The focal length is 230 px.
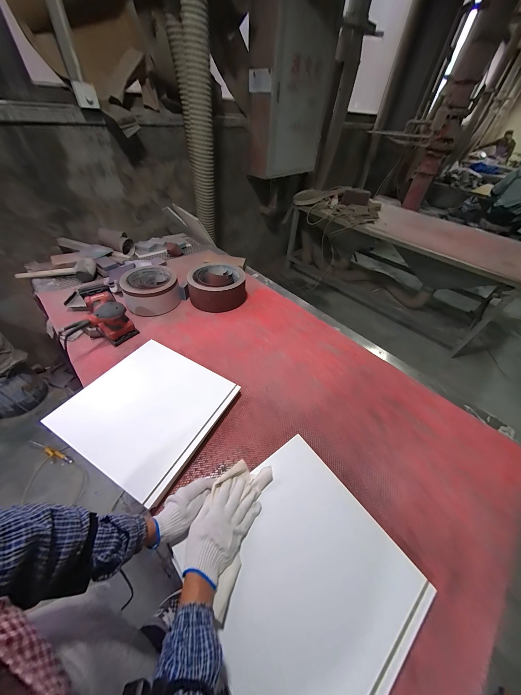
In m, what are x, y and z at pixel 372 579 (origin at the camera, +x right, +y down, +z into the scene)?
(0.212, 0.440, 0.440)

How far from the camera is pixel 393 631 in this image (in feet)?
1.311

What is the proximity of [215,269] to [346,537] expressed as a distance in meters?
1.037

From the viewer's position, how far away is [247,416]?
701mm

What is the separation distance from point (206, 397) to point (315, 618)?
508 millimetres

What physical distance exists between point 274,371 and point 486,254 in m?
2.213

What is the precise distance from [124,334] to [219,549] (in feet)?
2.393

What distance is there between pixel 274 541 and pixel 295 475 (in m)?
0.139

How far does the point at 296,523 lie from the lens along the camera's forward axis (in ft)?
1.727

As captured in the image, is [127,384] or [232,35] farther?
[232,35]

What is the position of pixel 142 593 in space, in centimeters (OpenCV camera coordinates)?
(-43.9, 91.5, 86.6)

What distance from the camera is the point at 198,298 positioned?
995 millimetres

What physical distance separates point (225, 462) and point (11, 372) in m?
1.353

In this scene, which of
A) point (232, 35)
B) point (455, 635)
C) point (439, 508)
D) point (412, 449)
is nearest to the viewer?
point (455, 635)

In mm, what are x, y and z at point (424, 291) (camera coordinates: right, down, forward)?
(1569, -531, 2217)

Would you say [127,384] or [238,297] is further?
[238,297]

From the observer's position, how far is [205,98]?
1411mm

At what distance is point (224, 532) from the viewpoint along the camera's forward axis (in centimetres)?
44.4

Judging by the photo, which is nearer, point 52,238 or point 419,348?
point 52,238

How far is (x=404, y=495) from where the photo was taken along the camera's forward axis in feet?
1.904

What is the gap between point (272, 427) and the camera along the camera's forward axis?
0.678 m

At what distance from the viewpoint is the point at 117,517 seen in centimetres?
38.8

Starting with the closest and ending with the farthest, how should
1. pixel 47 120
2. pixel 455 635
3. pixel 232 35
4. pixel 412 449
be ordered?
pixel 455 635
pixel 412 449
pixel 47 120
pixel 232 35
